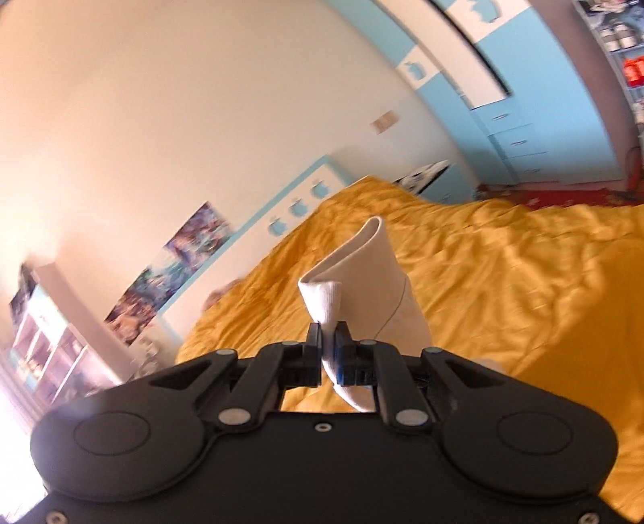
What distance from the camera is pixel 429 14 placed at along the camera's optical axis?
3.469 ft

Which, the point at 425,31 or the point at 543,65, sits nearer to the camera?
the point at 543,65

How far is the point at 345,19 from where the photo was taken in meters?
1.665

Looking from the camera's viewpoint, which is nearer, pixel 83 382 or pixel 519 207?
pixel 519 207

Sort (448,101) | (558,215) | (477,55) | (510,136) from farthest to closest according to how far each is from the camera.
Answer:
(448,101) > (510,136) > (477,55) > (558,215)

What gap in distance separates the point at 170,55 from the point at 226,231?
1.396 metres

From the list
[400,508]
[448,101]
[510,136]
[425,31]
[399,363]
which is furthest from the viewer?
[448,101]

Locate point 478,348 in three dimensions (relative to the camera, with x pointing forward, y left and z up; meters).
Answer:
(0.374, -0.219, -0.125)

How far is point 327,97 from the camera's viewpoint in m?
1.795

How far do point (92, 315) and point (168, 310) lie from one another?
772 mm

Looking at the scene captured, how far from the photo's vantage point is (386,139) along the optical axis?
189.1 centimetres

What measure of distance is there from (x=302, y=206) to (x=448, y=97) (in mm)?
1174

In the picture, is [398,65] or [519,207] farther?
[398,65]

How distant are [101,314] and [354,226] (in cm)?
205.9

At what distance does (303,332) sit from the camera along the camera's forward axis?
1007 mm

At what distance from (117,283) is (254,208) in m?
1.207

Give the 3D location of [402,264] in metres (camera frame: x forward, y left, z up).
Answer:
(0.810, -0.215, -0.011)

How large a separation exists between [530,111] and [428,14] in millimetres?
699

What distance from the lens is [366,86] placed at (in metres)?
1.806

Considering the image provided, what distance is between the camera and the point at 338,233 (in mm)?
1492

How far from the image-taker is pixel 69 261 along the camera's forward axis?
5.800 ft

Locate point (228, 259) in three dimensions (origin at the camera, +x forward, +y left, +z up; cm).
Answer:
(187.1, 61.2, 0.8)

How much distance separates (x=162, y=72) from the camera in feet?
5.214
